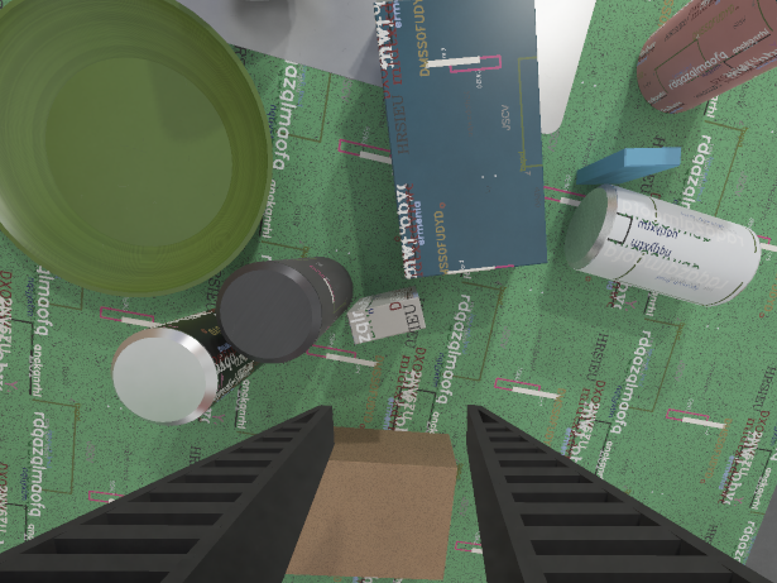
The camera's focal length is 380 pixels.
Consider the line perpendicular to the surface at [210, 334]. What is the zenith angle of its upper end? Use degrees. 90
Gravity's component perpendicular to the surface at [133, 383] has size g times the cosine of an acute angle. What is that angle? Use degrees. 0
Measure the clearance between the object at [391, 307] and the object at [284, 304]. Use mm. 6
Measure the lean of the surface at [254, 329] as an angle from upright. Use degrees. 90
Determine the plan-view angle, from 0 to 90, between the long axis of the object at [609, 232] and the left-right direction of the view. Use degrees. 15
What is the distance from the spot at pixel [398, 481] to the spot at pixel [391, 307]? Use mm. 141
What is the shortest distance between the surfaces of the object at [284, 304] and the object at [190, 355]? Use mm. 11
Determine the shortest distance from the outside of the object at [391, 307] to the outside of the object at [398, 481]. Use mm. 98
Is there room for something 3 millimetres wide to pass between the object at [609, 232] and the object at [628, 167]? Yes.
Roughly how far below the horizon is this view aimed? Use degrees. 83
